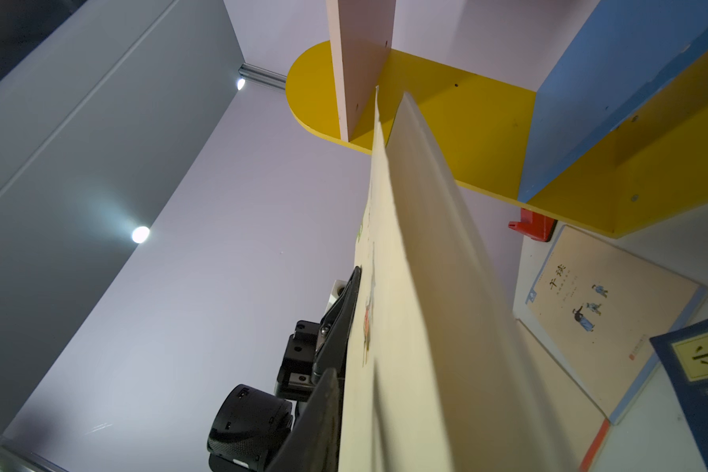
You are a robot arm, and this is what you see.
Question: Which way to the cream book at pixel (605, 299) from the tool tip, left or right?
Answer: Right, judging by the image.

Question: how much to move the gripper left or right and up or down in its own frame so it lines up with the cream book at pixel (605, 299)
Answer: It's 30.7 centimetres right and 14.4 centimetres down in the gripper's frame.

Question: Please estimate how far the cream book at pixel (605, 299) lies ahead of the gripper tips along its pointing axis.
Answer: 21.8 centimetres or so.

